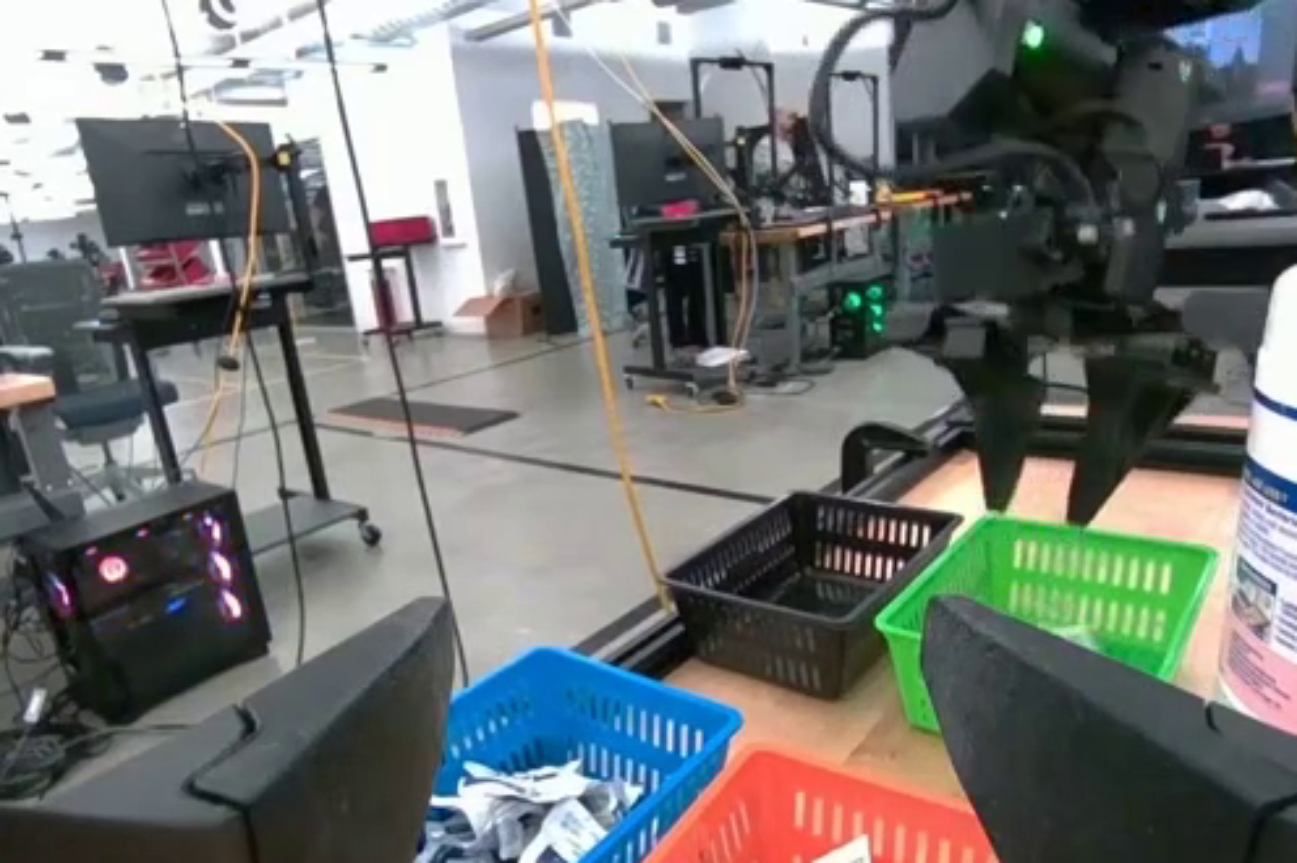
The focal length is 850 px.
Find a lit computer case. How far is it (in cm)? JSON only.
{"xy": [150, 587], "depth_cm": 190.1}
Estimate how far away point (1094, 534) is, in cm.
43.2
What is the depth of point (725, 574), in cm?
48.7
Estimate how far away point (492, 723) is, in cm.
35.6
